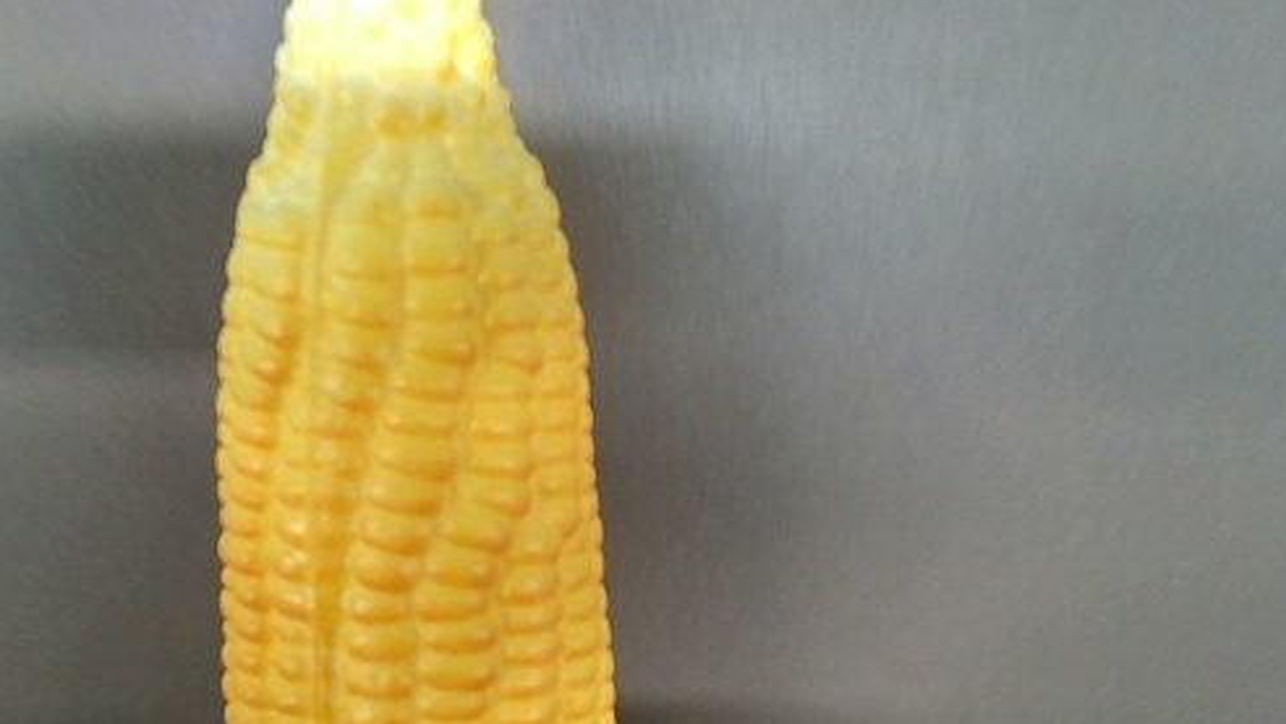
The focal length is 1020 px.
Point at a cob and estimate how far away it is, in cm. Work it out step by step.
Position in the image: (422, 680)
Edges: (221, 491), (592, 471)
Span in pixels = √((592 − 221)² + (491 − 471)²) = 372 px
Physical span ≈ 4.2 cm
Depth = focal length × physical span ÷ span in pixels = 1020 × 4.2 ÷ 372 = 11.5 cm
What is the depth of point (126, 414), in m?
0.152
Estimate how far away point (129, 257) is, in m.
0.146
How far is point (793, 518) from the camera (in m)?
0.154
